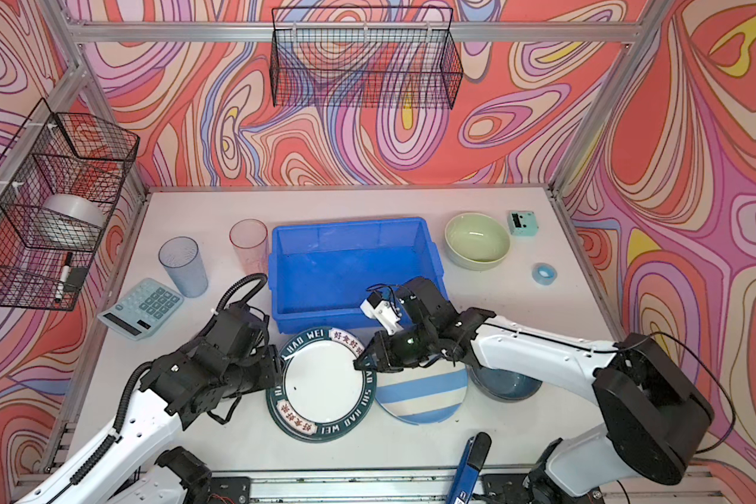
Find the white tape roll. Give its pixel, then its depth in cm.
(64, 220), 70.8 cm
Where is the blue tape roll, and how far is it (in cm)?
(540, 279), 104.3 cm
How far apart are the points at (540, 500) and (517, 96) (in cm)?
86.6
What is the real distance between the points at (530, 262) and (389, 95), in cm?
54.4
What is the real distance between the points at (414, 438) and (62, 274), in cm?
69.0
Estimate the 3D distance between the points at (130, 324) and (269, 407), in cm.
35.3
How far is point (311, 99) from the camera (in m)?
1.084
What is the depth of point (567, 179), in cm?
124.9
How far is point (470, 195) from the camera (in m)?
1.260
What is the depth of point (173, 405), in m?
0.504
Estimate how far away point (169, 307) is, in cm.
97.5
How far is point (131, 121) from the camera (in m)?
1.105
